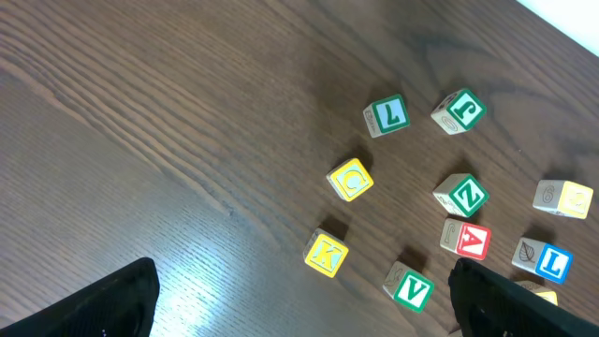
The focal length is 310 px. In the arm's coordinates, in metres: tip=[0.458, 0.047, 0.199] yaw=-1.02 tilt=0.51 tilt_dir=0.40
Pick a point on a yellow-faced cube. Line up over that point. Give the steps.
Yellow-faced cube: at (350, 179)
Spot straight below the gripper: (283, 213)
Gap right in the image ~ 0.060 m
Gap up in the image ~ 0.034 m
Image right, in the arm's axes = (cos(yaw), sin(yaw)) = (cos(-1.02), sin(-1.02)) = (0.523, -0.852)
Image up, in the arm's axes = (-sin(yaw), cos(yaw)) = (0.852, 0.523)
Move = gap right * image right + gap up * image up = 0.060 * (0.523, -0.852) + 0.034 * (0.852, 0.523) = (0.060, -0.033) m
New position = tip + move = (0.458, 0.047) + (0.060, -0.033) = (0.518, 0.014) m
Distance to move = sqrt(0.060**2 + (-0.033)**2) = 0.068 m
Lined up before the move (within 0.02 m)? 0.068 >= 0.02, so no
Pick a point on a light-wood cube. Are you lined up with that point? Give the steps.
Light-wood cube: at (460, 193)
Spot straight below the gripper: (283, 213)
Gap right in the image ~ 0.164 m
Gap up in the image ~ 0.021 m
Image right, in the arm's axes = (cos(yaw), sin(yaw)) = (cos(-1.02), sin(-1.02)) = (0.523, -0.852)
Image up, in the arm's axes = (-sin(yaw), cos(yaw)) = (0.852, 0.523)
Move = gap right * image right + gap up * image up = 0.164 * (0.523, -0.852) + 0.021 * (0.852, 0.523) = (0.104, -0.129) m
New position = tip + move = (0.458, 0.047) + (0.104, -0.129) = (0.562, -0.082) m
Distance to move = sqrt(0.104**2 + (-0.129)**2) = 0.166 m
Lined up (within 0.02 m)? 0.166 >= 0.02, so no
